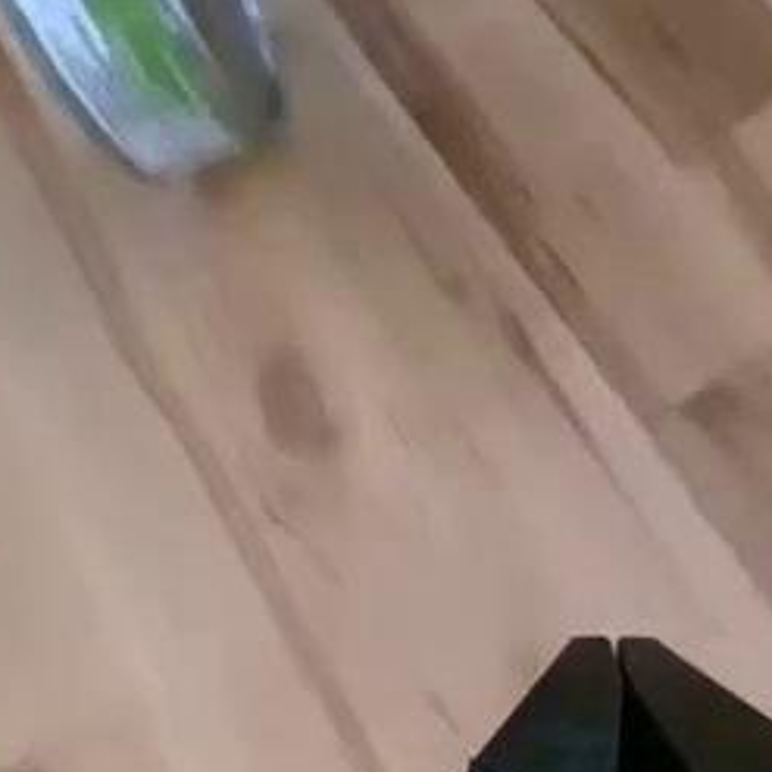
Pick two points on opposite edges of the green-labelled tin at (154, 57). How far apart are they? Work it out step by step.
True size ~ 5.6 cm
Endpoints: (29, 57), (270, 57)
Size in the image = 270 - 29 = 241 px
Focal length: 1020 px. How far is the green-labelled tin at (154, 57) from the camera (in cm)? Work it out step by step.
Distance from the camera = focal length * true size / size in the image = 1020 * 5.6 / 241 = 23.7 cm
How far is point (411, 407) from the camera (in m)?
0.24
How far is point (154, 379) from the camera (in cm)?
26.3
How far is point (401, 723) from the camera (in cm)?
22.3
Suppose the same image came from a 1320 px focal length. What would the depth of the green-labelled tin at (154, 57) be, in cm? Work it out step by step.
Distance from the camera = focal length * true size / size in the image = 1320 * 5.6 / 241 = 30.7 cm
